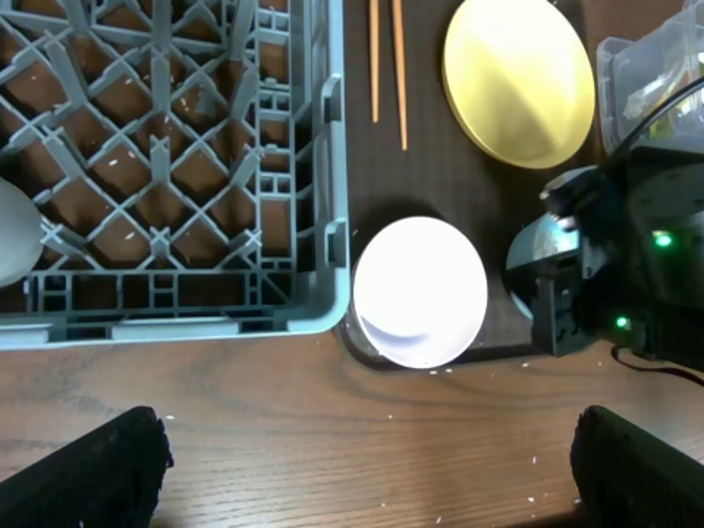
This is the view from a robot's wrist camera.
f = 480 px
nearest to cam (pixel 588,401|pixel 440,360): pixel 440,360
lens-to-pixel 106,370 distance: 33.9cm
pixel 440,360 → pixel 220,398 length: 17.3cm
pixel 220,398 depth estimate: 36.5cm
